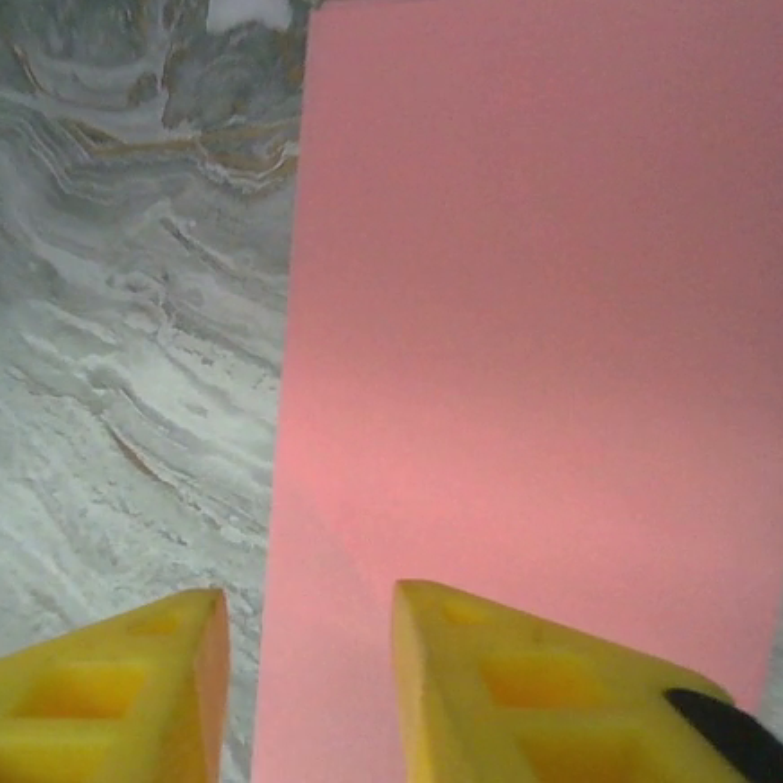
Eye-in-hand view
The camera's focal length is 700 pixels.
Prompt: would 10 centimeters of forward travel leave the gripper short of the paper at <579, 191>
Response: no

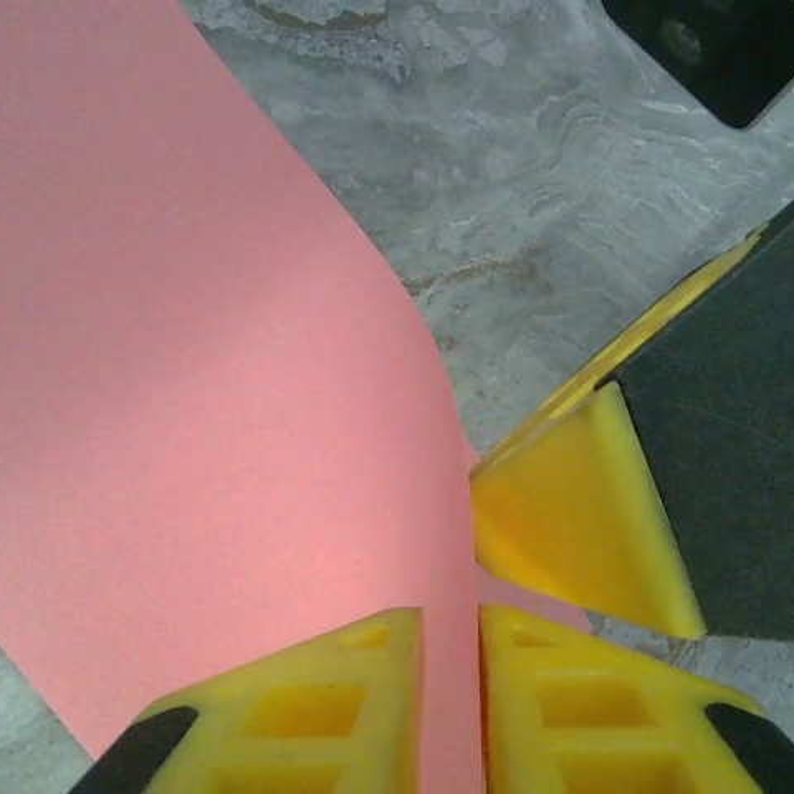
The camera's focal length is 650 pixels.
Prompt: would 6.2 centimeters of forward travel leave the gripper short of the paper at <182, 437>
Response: no

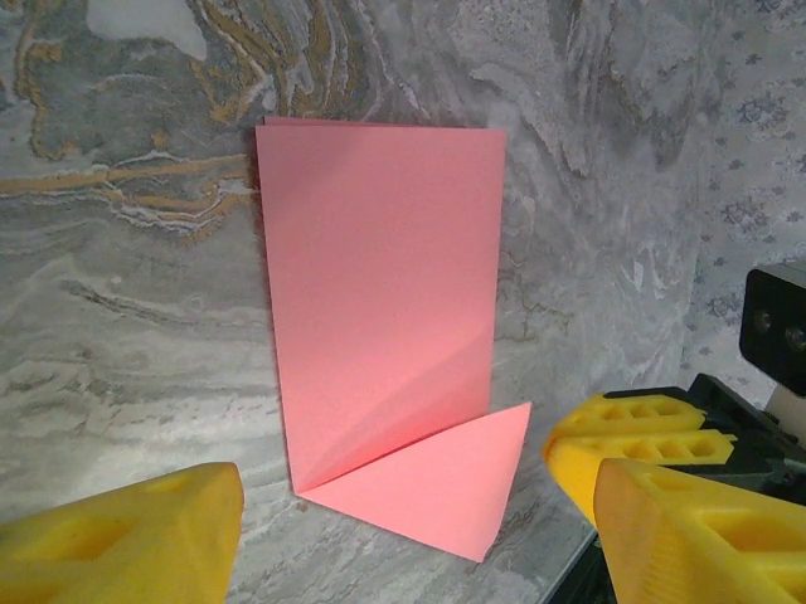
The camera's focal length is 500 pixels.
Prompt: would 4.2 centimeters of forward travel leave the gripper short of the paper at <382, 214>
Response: yes

